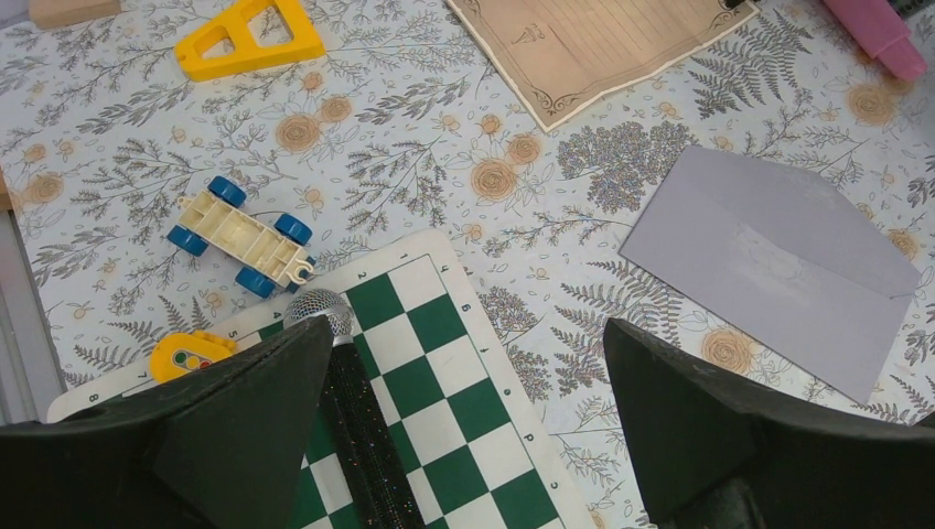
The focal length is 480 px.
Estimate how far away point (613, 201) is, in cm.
41.1
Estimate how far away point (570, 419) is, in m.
0.359
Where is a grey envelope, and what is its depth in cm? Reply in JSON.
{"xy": [751, 236], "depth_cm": 40.1}
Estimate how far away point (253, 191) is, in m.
0.410
